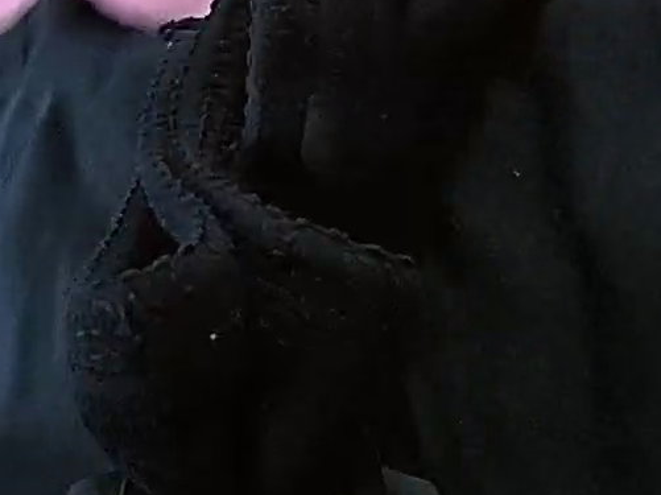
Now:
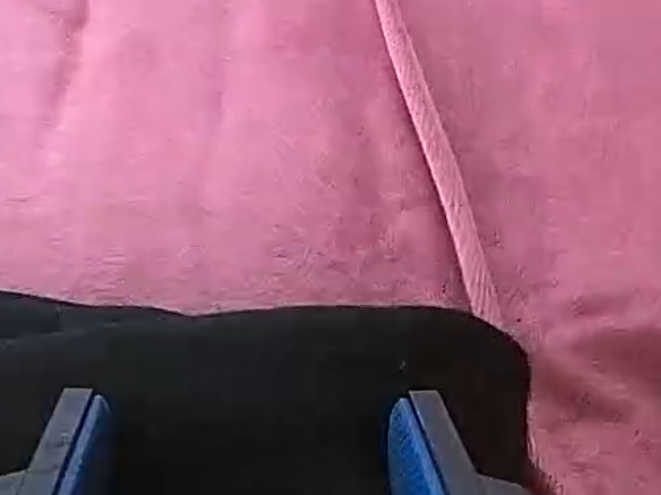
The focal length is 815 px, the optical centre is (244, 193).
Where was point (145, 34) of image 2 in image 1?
out of view
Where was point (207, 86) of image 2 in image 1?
out of view
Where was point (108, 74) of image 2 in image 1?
out of view
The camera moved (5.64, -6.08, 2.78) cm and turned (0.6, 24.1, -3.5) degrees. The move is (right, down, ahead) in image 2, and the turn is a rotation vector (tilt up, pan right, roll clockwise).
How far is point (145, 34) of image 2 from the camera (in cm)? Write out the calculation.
Same point in image 1: out of view, so can't triangulate
Depth by eye ≈ 25.0 cm
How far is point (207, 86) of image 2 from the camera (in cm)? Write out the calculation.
Same point in image 1: out of view, so can't triangulate
Depth by eye ≈ 23.6 cm
